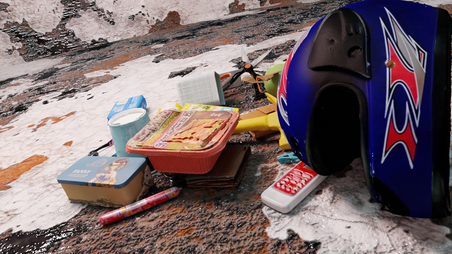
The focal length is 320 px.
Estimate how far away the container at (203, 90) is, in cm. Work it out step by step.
Endpoints: (177, 88), (222, 88)
Real size ≈ 12.5 cm
Size in the image = 222 - 177 = 45 px
Distance = focal length × real size / size in the image = 320 × 12.5 / 45 = 88.9 cm
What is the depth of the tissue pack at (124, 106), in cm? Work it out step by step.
Endpoints: (107, 115), (146, 103)
Real size ≈ 12.0 cm
Size in the image = √((146 - 107)² + (115 - 103)²) = 41 px
Distance = focal length × real size / size in the image = 320 × 12.0 / 41 = 93.7 cm
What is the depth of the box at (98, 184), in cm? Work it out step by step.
Endpoints: (56, 178), (153, 181)
Real size ≈ 18.7 cm
Size in the image = √((153 - 56)² + (181 - 178)²) = 97 px
Distance = focal length × real size / size in the image = 320 × 18.7 / 97 = 61.7 cm
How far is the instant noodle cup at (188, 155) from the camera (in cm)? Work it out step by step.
Endpoints: (127, 142), (226, 144)
Real size ≈ 18.8 cm
Size in the image = √((226 - 127)² + (144 - 142)²) = 99 px
Distance = focal length × real size / size in the image = 320 × 18.8 / 99 = 60.8 cm
